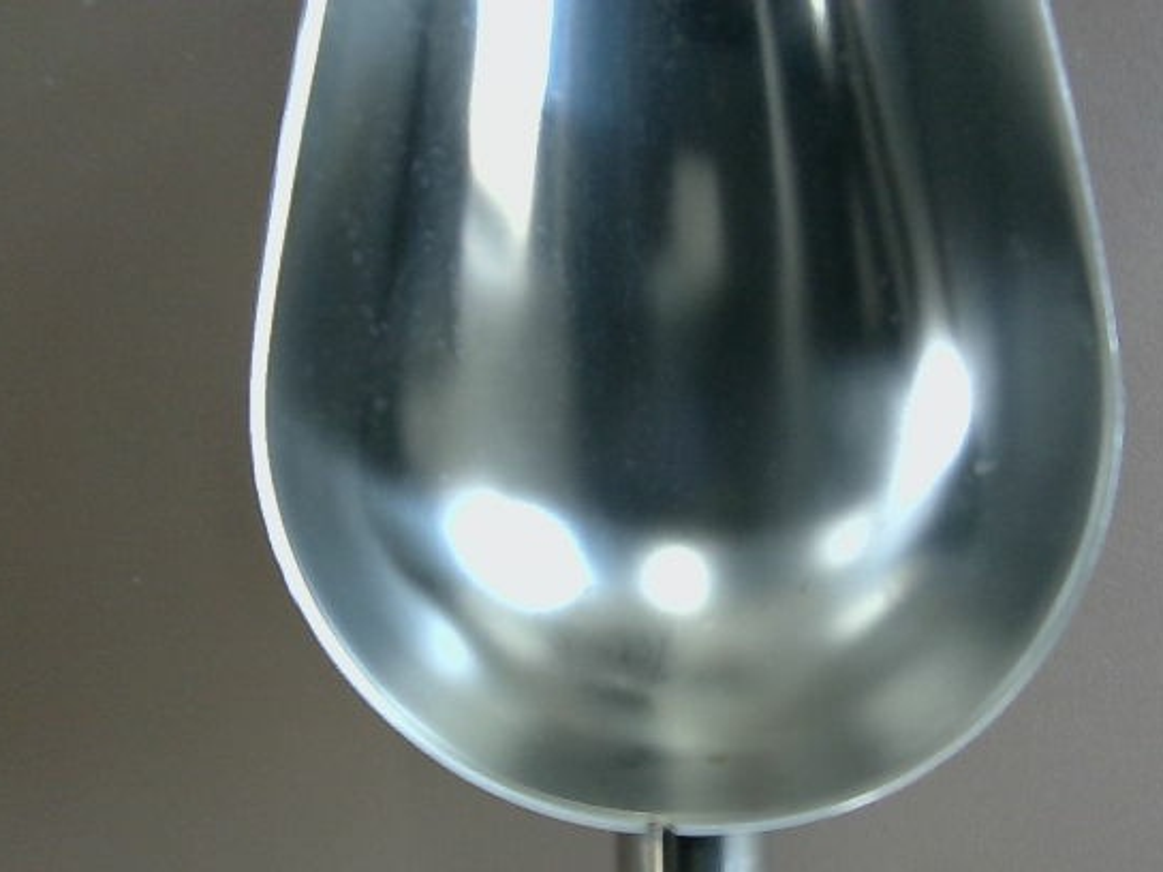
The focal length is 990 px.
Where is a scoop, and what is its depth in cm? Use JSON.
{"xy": [685, 390], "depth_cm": 10.3}
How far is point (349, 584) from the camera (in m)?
0.101
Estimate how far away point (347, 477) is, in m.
0.102
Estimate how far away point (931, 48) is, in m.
0.101
